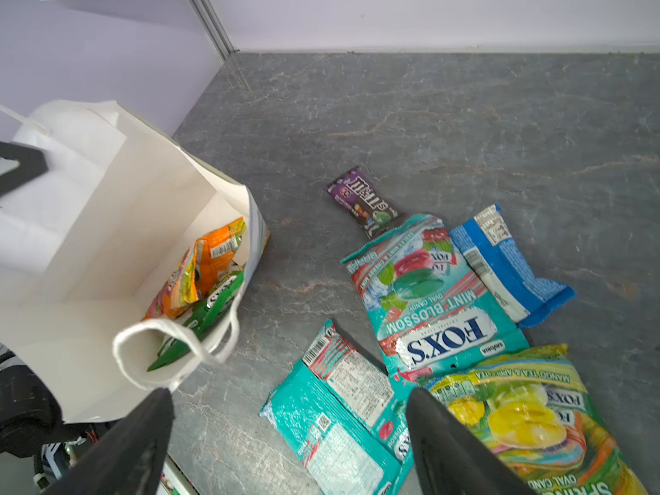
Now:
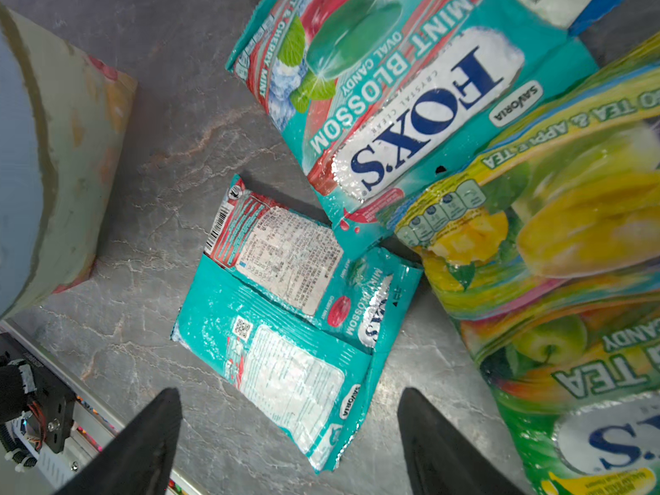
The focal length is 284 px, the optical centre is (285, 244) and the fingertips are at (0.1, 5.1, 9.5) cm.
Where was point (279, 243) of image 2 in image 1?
[357, 375]
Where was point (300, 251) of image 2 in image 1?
[369, 384]
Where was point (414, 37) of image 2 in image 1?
[448, 300]
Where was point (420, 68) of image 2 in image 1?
[449, 315]
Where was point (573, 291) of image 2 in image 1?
[512, 454]
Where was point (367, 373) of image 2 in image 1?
[396, 477]
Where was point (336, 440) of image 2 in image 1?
out of view
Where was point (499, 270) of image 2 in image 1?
[479, 432]
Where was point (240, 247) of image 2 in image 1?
[331, 369]
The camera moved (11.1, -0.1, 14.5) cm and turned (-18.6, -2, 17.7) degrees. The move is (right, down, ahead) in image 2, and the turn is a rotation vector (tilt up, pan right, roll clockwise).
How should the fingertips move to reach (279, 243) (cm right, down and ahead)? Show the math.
Match in image 1: (357, 375)
Lens distortion: small
With the camera's turn undone = (357, 375) rotated by (18.6, 2, -17.7) degrees = (382, 250)
Parallax in x = 382 - 279 = 103 px
Pixels from centre = 382 - 285 = 97 px
Depth = (focal length * move right - pixels from centre * move ahead) / parallax = (284 * 11.1 - 97 * 14.5) / 103 = (3152.4 - 1406.5) / 103 = 1745.9 / 103 = 17.0 cm
Right of the camera = (x - centre x) * depth / focal length = (279 - 285) * 17.0 / 284 = -0.4 cm
Down from the camera = (y - centre y) * depth / focal length = (243 - 244) * 17.0 / 284 = -0.1 cm
Offset = (right, down, depth) - fingertips = (-0.4, -0.1, 17.0) - (0.1, 5.1, 9.5) = (-0.5, -5.2, 7.5) cm
Between the fingers? no
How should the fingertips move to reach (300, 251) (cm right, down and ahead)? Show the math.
Match in image 1: (369, 384)
Lens distortion: small
With the camera's turn undone = (369, 384) rotated by (18.6, 2, -17.7) degrees = (395, 254)
Parallax in x = 395 - 300 = 95 px
Pixels from centre = 395 - 285 = 110 px
Depth = (focal length * move right - pixels from centre * move ahead) / parallax = (284 * 11.1 - 110 * 14.5) / 95 = (3152.4 - 1595) / 95 = 1557.4 / 95 = 16.4 cm
Right of the camera = (x - centre x) * depth / focal length = (300 - 285) * 16.4 / 284 = 0.9 cm
Down from the camera = (y - centre y) * depth / focal length = (251 - 244) * 16.4 / 284 = 0.4 cm
Offset = (right, down, depth) - fingertips = (0.9, 0.4, 16.4) - (0.1, 5.1, 9.5) = (0.8, -4.7, 6.9) cm
Between the fingers? no
